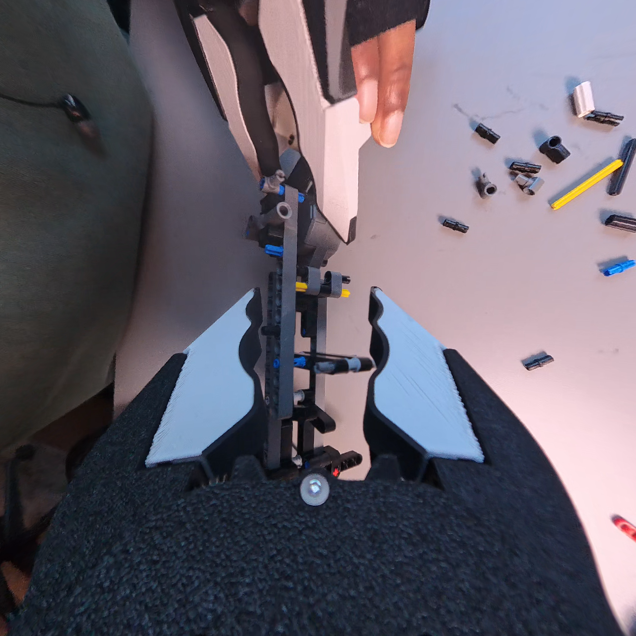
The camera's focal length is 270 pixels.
The camera's distance to the spot at (x=156, y=43) comes out to 21.4 cm.
The camera's distance to the spot at (x=187, y=180) comes out to 22.2 cm.
The camera's distance to the spot at (x=406, y=22) comes out to 9.8 cm.
The camera's distance to the spot at (x=144, y=124) comes out to 21.1 cm.
The camera's distance to the spot at (x=475, y=15) comes out to 16.8 cm.
The camera's distance to the spot at (x=127, y=320) comes out to 24.7 cm.
